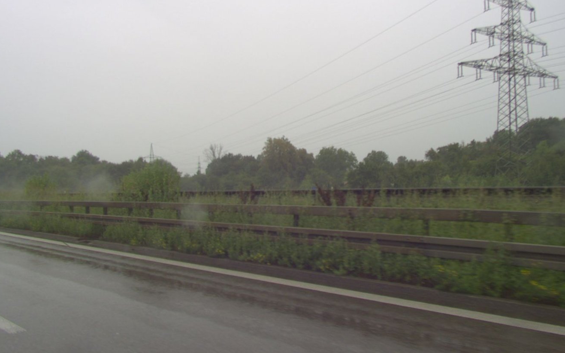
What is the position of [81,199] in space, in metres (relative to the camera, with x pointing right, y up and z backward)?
(-8.07, -0.91, -17.01)

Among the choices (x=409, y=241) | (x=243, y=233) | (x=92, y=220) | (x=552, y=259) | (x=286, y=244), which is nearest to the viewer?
(x=552, y=259)

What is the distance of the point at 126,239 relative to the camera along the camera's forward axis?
1170cm

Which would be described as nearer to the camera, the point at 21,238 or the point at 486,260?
the point at 486,260

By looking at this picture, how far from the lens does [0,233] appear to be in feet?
52.6

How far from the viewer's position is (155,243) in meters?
11.1

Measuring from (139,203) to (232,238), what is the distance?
665cm

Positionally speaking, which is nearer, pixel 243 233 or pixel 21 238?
pixel 243 233

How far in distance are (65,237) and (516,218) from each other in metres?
13.0

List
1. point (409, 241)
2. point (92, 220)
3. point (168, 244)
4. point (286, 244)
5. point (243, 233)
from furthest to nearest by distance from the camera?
point (92, 220) → point (168, 244) → point (243, 233) → point (286, 244) → point (409, 241)

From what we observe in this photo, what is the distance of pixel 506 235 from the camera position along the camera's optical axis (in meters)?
5.91

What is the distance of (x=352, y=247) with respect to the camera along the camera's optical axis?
7293mm

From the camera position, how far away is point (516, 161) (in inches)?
2769

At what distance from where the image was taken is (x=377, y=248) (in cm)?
695

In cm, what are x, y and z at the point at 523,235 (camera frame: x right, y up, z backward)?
(329, -79, -591)

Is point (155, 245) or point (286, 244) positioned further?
point (155, 245)

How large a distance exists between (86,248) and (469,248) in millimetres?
11513

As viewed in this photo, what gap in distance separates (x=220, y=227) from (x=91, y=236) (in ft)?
20.3

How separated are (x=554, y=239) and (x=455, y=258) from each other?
129cm

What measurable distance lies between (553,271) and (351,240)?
9.67 feet

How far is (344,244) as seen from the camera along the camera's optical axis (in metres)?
7.42

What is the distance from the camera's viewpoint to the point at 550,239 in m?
5.70

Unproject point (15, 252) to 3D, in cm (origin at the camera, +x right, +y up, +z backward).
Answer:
(-1146, -317, -1805)
